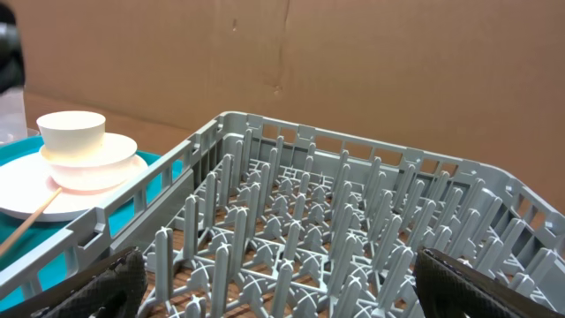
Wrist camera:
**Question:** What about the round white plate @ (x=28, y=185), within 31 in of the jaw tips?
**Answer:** Yes.

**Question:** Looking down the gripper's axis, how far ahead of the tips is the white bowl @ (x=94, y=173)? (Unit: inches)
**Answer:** 10.1 in.

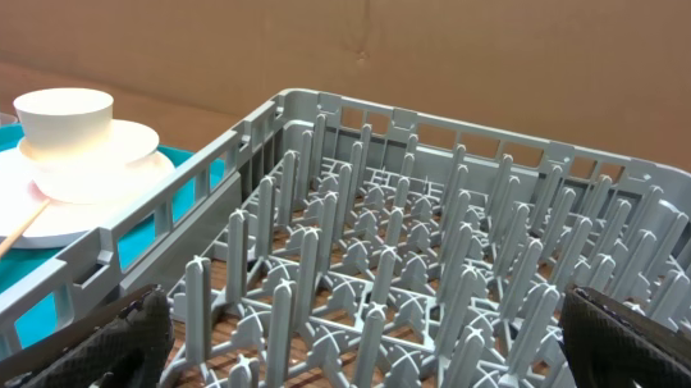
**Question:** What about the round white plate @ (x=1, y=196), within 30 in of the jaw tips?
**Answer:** Yes.

